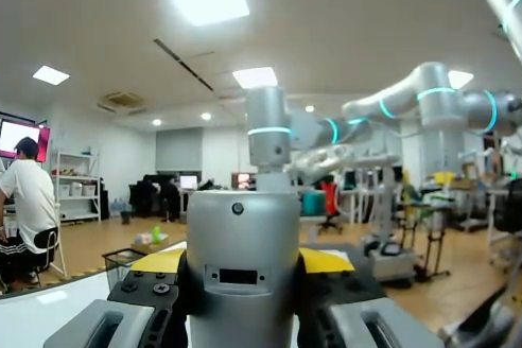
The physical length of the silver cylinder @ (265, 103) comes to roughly 18.9 cm.
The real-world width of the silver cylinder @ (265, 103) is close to 8.9 cm.
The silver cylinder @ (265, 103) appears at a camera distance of 49.6 cm.
